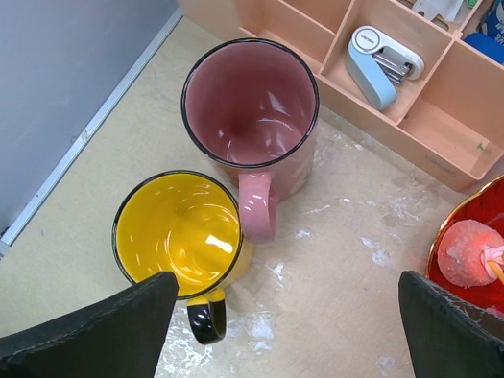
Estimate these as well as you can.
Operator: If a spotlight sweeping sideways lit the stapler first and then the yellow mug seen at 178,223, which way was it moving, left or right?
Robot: Left
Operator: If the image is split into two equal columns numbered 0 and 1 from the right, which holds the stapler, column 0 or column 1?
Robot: Column 0
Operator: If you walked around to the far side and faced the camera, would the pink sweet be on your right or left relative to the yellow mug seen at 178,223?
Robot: Left
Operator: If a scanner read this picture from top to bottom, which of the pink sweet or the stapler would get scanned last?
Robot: The pink sweet
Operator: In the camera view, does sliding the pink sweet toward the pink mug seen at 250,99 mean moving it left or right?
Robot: Left
